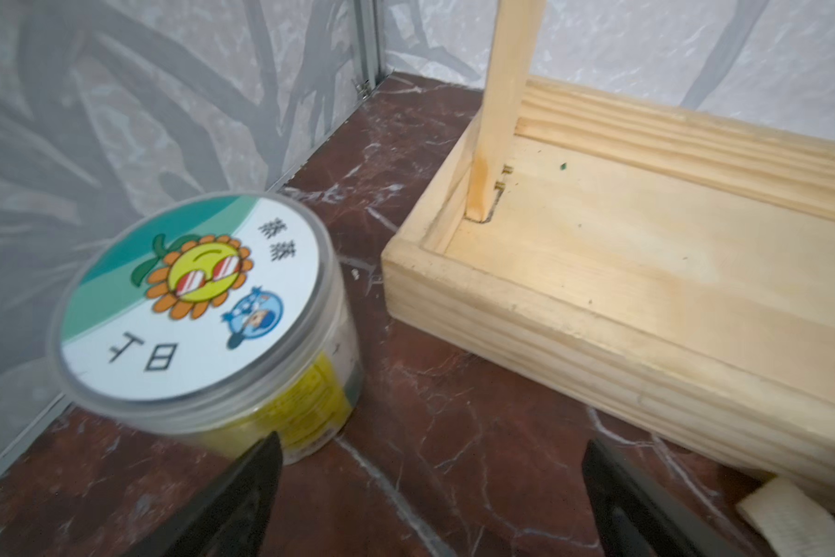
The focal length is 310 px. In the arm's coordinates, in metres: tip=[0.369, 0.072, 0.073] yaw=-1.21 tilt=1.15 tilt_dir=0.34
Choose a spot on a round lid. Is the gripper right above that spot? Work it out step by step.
Round lid: pixel (196, 291)
Spot straight below the gripper: (426, 486)
Gap right in the picture: about -0.074 m
Gap up in the picture: about 0.038 m
Picture right, in the arm's axes = (cos(yaw), sin(yaw)) = (cos(-1.21), sin(-1.21)) = (0.353, -0.936)
Picture up, in the arm's axes = (-sin(yaw), cos(yaw)) = (0.936, 0.353)
Move = gap right * picture right + gap up * picture up = -0.074 * (0.353, -0.936) + 0.038 * (0.936, 0.353) = (0.009, 0.083) m
New position = tip + move = (0.369, 0.072) + (0.009, 0.083) = (0.378, 0.155) m
Distance to move = sqrt(0.009^2 + 0.083^2) = 0.083 m
Lined up (within 0.02 m)? 0.083 >= 0.02, so no
